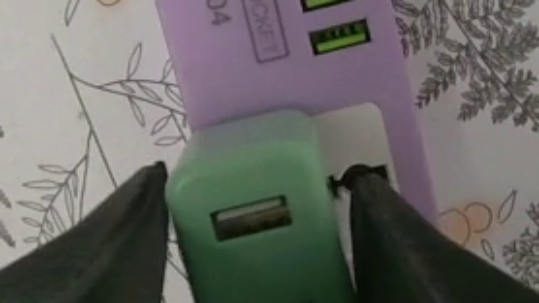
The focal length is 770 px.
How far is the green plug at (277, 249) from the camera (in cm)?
12.1
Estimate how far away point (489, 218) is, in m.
0.202
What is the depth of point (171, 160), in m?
0.198
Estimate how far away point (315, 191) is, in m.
0.121
